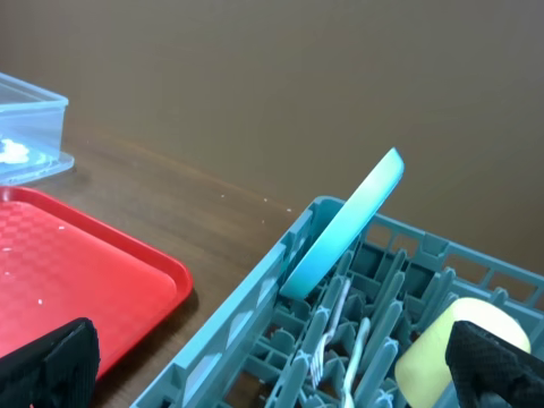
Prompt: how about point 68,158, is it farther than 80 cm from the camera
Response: No

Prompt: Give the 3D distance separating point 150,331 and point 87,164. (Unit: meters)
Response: About 0.396 m.

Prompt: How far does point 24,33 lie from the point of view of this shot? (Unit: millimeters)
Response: 777 mm.

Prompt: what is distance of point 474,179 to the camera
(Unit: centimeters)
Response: That's 53.9 cm.

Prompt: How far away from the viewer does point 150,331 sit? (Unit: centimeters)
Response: The depth is 32.1 cm.

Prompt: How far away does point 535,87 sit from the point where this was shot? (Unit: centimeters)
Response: The camera is 47.8 cm from point 535,87.

